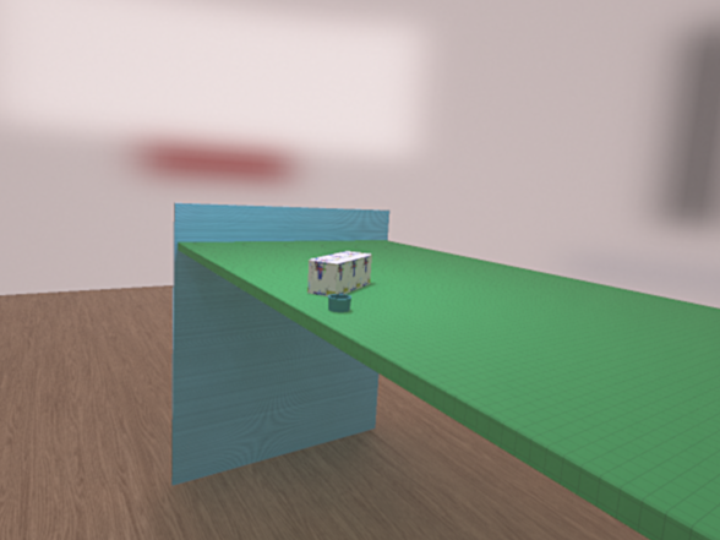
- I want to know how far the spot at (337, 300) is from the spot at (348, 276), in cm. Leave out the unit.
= 17.0
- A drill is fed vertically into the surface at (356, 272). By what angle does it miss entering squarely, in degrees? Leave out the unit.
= 90
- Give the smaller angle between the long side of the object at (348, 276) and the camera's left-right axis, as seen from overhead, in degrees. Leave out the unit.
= 65
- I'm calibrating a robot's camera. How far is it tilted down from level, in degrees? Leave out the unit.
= 10
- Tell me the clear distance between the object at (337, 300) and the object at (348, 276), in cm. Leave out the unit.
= 7.3
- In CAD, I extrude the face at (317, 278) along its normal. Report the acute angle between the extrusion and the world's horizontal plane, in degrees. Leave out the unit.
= 0
